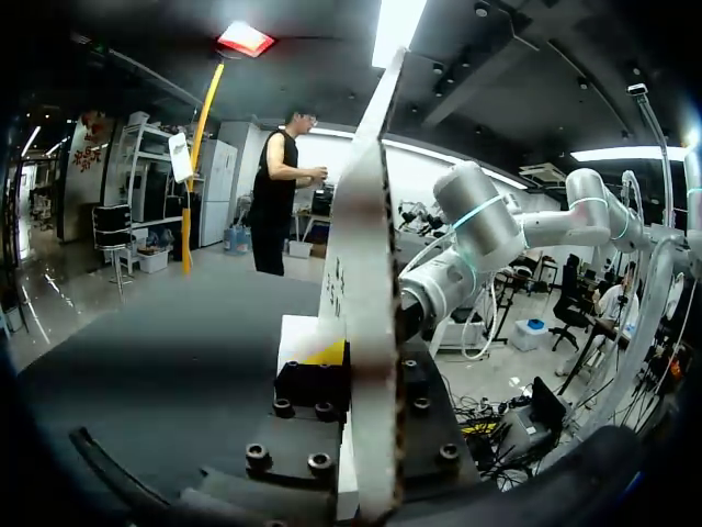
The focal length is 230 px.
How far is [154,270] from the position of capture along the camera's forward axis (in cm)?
204.2

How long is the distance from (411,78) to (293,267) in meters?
3.598

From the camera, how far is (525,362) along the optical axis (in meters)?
1.592

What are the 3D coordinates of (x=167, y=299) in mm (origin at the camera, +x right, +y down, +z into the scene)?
(-441, 99, 414)

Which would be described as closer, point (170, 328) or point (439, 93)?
point (170, 328)

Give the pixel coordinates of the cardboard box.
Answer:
(353,247)

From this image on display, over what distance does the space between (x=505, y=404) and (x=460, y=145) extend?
192.40 inches

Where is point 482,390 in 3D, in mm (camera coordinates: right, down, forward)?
(922, 948, 1269)

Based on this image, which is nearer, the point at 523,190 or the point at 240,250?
the point at 240,250

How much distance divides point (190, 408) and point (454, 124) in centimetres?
536.3

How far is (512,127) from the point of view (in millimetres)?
3191

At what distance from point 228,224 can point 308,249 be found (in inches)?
71.90

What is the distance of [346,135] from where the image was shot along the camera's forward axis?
14.338 ft

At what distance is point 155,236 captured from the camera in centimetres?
228.4

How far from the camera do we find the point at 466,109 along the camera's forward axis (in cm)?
321.3

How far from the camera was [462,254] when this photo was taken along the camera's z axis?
1.185ft

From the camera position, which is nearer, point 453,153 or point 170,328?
point 170,328

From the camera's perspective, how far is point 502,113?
2862mm
